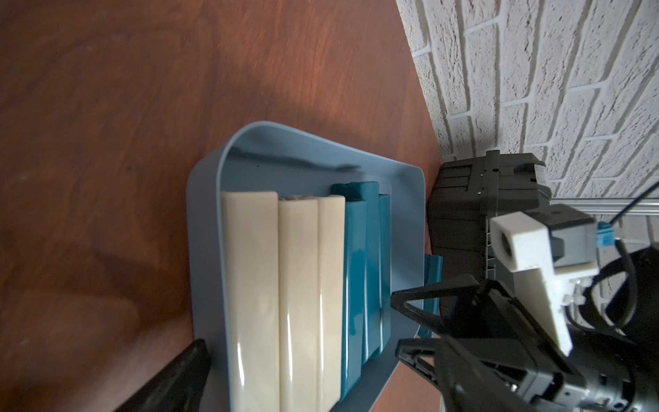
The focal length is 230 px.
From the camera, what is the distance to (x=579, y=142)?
0.51m

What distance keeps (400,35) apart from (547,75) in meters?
0.28

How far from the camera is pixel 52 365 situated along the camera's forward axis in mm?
74

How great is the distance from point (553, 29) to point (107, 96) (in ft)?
1.73

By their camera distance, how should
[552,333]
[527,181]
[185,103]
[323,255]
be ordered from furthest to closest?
[527,181], [552,333], [323,255], [185,103]

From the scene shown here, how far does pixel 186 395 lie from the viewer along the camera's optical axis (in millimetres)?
77

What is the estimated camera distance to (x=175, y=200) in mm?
104

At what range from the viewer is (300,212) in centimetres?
11.5

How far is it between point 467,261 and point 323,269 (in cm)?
43.3

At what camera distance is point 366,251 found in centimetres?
17.8

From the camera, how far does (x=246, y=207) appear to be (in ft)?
0.30

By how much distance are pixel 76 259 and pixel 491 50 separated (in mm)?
534

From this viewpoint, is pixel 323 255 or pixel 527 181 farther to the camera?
pixel 527 181

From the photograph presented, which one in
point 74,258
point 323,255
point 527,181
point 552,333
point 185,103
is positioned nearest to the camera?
point 74,258

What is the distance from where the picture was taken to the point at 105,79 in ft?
0.28

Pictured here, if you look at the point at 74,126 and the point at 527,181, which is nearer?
the point at 74,126

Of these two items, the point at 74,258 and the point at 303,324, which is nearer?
the point at 74,258

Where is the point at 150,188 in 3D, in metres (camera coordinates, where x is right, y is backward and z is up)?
(-0.075, -0.096, 0.007)

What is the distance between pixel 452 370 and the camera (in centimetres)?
8.1

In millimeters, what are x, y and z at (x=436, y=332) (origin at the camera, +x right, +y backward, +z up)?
(101, -218, -111)

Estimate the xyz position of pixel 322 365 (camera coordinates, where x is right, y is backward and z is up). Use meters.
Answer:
(-0.005, -0.138, -0.090)

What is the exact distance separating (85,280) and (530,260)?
0.808ft

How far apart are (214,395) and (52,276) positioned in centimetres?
6.9
